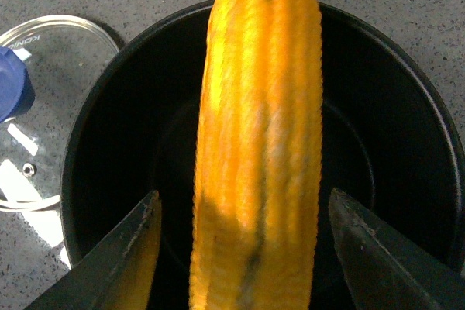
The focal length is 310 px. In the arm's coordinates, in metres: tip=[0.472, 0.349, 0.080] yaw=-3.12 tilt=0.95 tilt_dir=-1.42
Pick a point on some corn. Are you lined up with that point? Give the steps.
Corn: pixel (257, 173)
Going straight down, the gripper lands at: (241, 197)
Error right in the image ~ 0.006 m
Error up in the image ~ 0.005 m
Image right, in the arm's axes = (cos(yaw), sin(yaw)) = (cos(-3.12), sin(-3.12)) = (-1.000, -0.022)
Image up, in the arm's axes = (-sin(yaw), cos(yaw)) = (0.022, -1.000)
Move = error right * image right + error up * image up = 0.006 * (-1.000, -0.022) + 0.005 * (0.022, -1.000) = (-0.006, -0.005) m
Target = tip + move = (0.472, 0.349) + (-0.006, -0.005) = (0.466, 0.344) m
Length of the move = sqrt((-0.006)**2 + (-0.005)**2) = 0.008 m
Lined up (within 0.02 m)? 0.008 < 0.02, so yes
